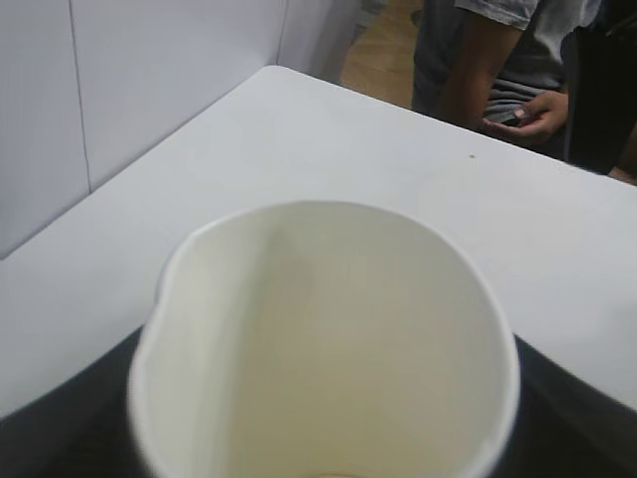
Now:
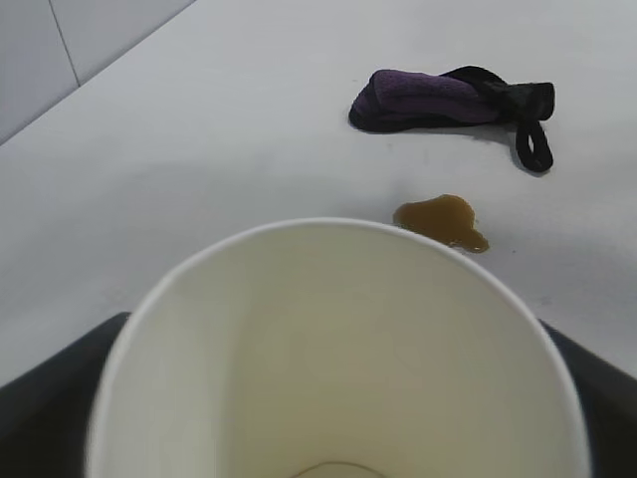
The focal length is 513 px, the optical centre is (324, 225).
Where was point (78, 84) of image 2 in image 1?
[89, 190]
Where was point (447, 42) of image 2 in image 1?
[421, 217]
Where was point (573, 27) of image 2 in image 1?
[527, 223]
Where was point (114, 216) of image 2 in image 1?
hidden
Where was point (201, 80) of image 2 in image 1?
[202, 214]
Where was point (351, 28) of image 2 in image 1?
[342, 180]
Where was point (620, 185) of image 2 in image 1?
hidden
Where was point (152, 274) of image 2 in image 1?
hidden
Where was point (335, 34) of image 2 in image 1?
[328, 184]
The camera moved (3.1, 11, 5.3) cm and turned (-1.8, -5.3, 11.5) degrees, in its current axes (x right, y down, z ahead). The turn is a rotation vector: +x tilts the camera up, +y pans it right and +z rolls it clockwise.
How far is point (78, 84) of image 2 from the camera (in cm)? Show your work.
Match in image 1: (89, 190)
Lens distortion: small
With the camera's turn undone = (89, 190) rotated by (1.8, 5.3, -11.5) degrees = (140, 217)
Shift in y = 217 - 84 = 133 px
Pixels from centre = 217 - 225 = -8 px
Depth = (focal length * move down - pixels from centre * move ahead) / shift = (513 * 11 - (-8) * 5.3) / 133 = (5643 - (-42.4)) / 133 = 5685.4 / 133 = 42.7 cm
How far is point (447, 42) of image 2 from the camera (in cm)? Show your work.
Match in image 1: (421, 217)
Lens distortion: small
With the camera's turn undone = (421, 217) rotated by (1.8, 5.3, -11.5) degrees = (466, 176)
Shift in y = 176 - 42 = 134 px
Pixels from centre = 176 - 225 = -49 px
Depth = (focal length * move down - pixels from centre * move ahead) / shift = (513 * 11 - (-49) * 5.3) / 134 = (5643 - (-259.7)) / 134 = 5902.7 / 134 = 44.0 cm
